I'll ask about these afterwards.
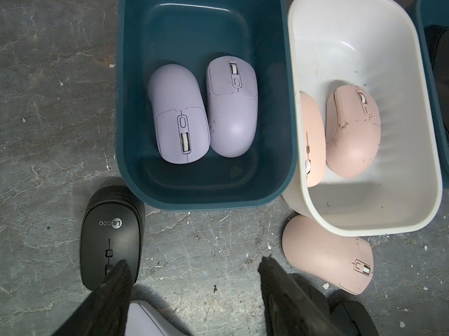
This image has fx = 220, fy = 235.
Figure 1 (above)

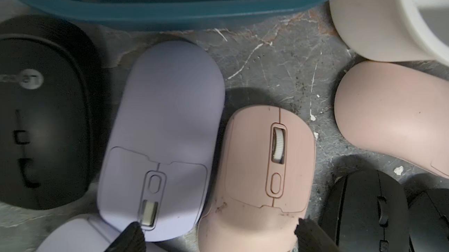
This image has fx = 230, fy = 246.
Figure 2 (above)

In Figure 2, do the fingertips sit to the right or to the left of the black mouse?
Right
